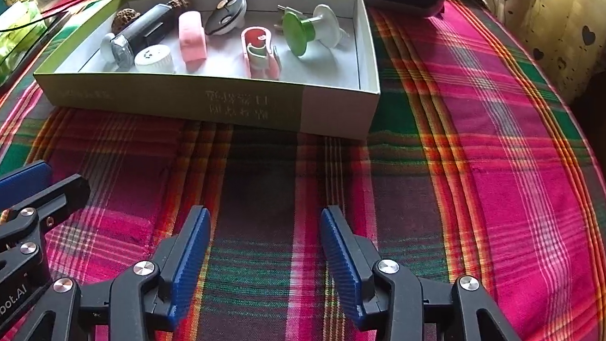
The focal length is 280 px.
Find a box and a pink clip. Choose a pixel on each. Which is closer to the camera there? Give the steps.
Box: pixel (327, 93), depth ≈ 13.0 cm
Pink clip: pixel (260, 55), depth ≈ 18.1 cm
Comparison: 13.0 < 18.1
Answer: box
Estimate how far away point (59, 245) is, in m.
0.12
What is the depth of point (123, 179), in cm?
14.5
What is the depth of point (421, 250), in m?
0.11
